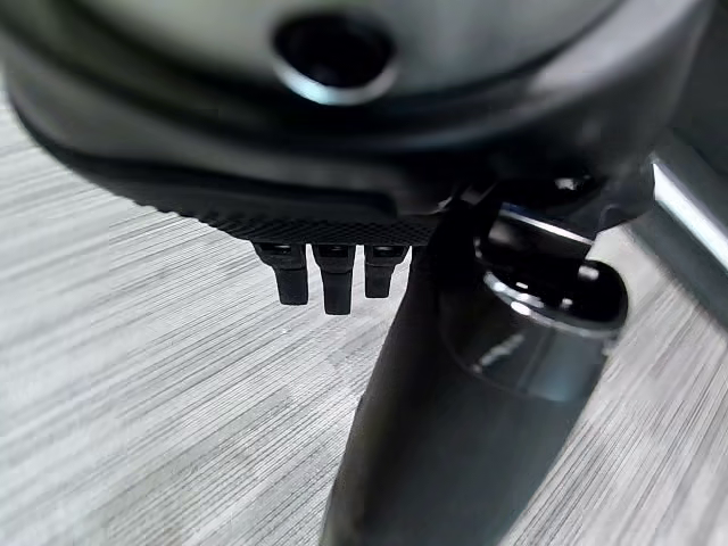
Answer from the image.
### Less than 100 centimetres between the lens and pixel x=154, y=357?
yes

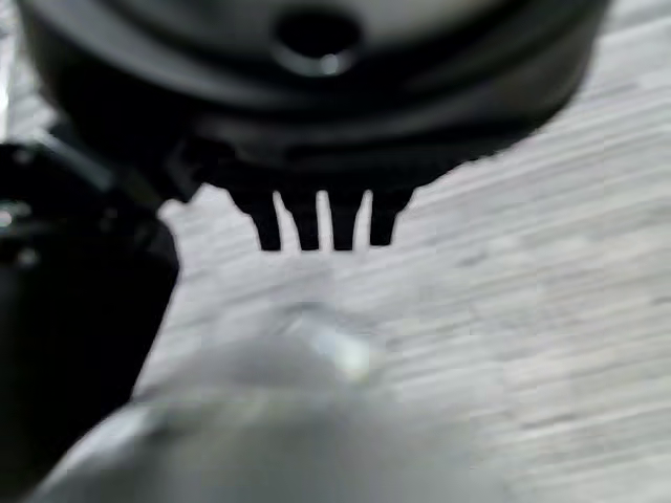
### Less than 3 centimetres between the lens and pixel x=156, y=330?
no

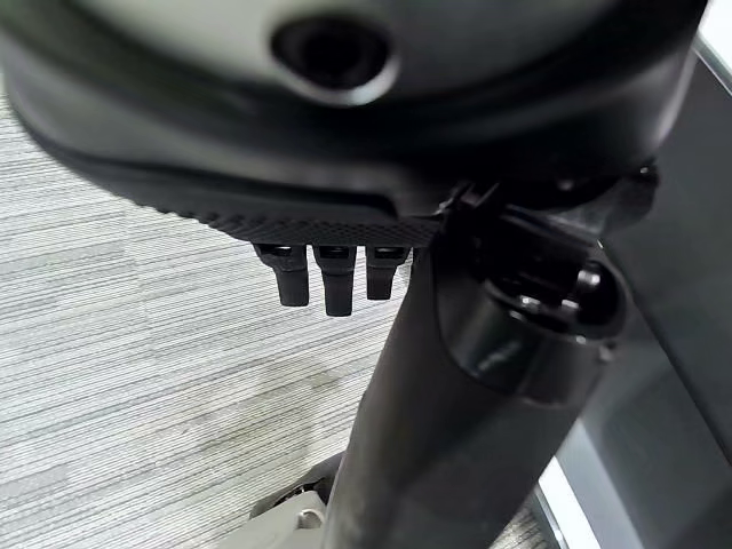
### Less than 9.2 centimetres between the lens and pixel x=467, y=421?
yes

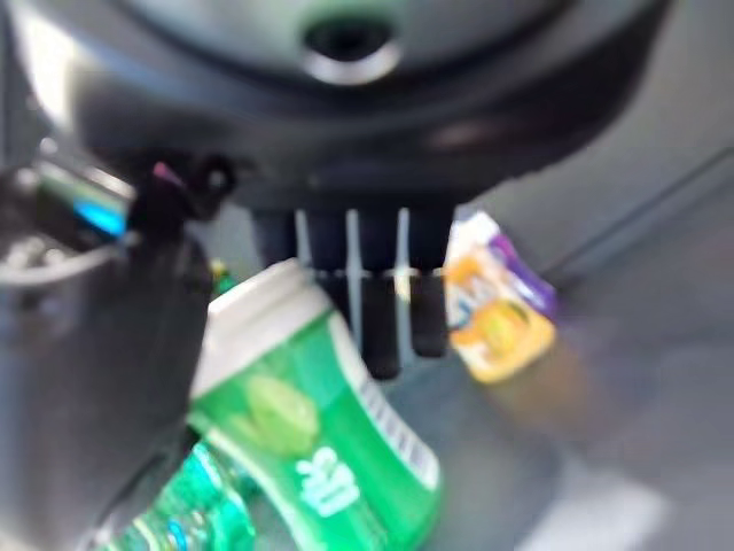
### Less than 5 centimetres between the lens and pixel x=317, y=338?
no

